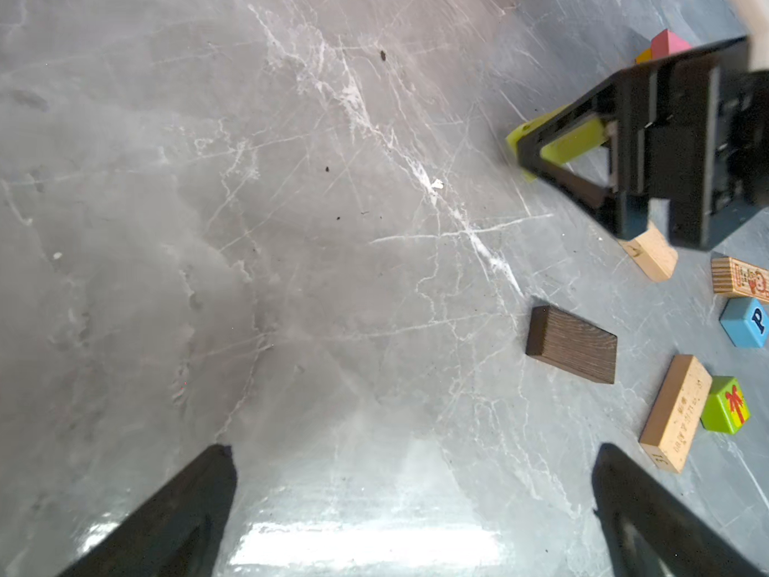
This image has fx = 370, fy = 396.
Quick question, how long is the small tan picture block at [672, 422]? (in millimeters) 77 millimeters
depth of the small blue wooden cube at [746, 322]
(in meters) 0.301 meters
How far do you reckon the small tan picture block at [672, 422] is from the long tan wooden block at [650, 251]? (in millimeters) 111 millimeters
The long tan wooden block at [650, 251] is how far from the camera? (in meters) 0.277 meters
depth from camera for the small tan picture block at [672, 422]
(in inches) 9.9 inches
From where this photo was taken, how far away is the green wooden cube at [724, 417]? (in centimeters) 26.7 centimeters
